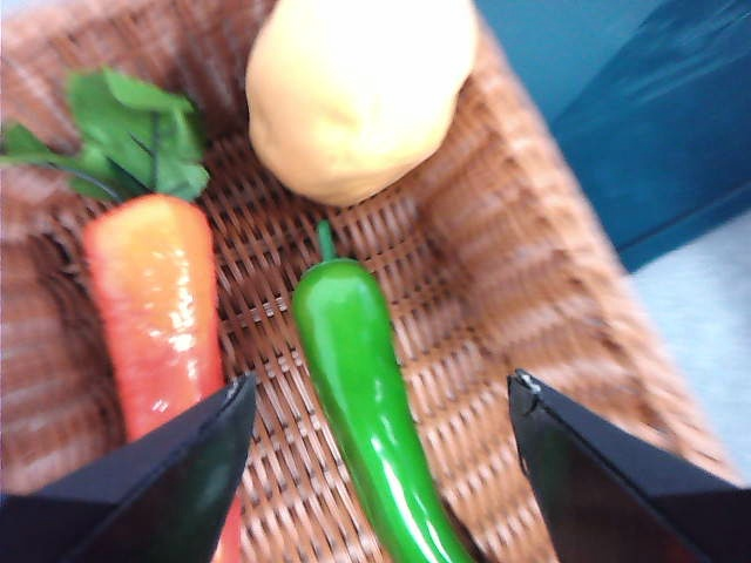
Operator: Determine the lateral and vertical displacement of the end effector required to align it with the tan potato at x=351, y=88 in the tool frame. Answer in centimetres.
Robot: To line the gripper up with the tan potato at x=351, y=88 in its own frame, it should move 0.9 centimetres to the left and 7.0 centimetres up.
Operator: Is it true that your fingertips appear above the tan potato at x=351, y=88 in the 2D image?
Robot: No.
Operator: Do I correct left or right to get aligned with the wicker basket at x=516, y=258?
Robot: In this image, the wicker basket at x=516, y=258 sits on the gripper's right.
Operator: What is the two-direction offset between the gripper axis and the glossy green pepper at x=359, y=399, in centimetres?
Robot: To center the glossy green pepper at x=359, y=399 on the tool axis, the gripper moves 0.8 centimetres to the left and 2.6 centimetres down.
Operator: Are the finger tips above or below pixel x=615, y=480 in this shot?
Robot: In the shot, the finger tips are above pixel x=615, y=480.
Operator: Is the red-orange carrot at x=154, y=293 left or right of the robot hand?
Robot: From the hand's current position, the red-orange carrot at x=154, y=293 is to the left.
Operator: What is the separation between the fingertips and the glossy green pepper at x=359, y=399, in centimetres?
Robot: The gap from the gripper tips to the glossy green pepper at x=359, y=399 is around 4.5 centimetres.
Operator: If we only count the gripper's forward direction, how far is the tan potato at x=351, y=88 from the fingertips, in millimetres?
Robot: Measured along the approach axis, the fingertips are short of the tan potato at x=351, y=88 by 50 millimetres.
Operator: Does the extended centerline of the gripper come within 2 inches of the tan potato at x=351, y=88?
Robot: No
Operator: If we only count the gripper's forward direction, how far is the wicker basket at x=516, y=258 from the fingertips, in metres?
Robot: Ignoring sideways offset, the wicker basket at x=516, y=258 is ahead of the fingertips along the approach axis by 0.065 metres.
